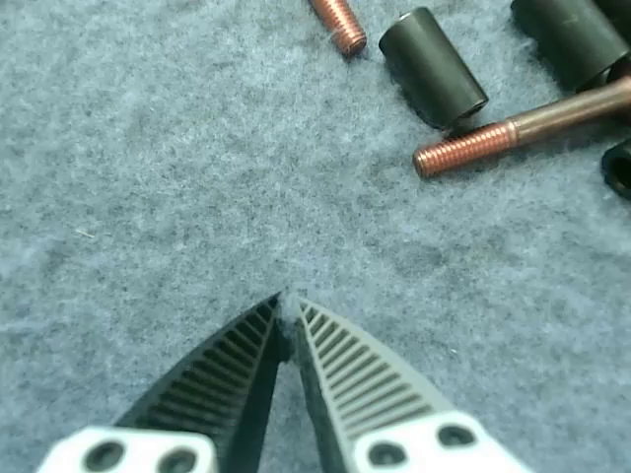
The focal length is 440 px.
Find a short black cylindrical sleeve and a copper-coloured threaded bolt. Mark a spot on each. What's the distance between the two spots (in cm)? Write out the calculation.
Short black cylindrical sleeve: at (434, 67), depth ≈ 12.7 cm
Copper-coloured threaded bolt: at (523, 127), depth ≈ 13.0 cm
Difference across the image ≈ 3.1 cm
Depth difference = 13.0 − 12.7 = 0.3 cm
Distance = √(difference across the image² + depth difference²) = √(3.1² + 0.3²) = 3.1 cm
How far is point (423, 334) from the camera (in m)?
0.134
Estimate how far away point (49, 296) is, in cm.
14.0
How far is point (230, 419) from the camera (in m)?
0.084
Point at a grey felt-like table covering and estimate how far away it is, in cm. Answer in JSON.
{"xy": [149, 159], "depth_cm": 14.3}
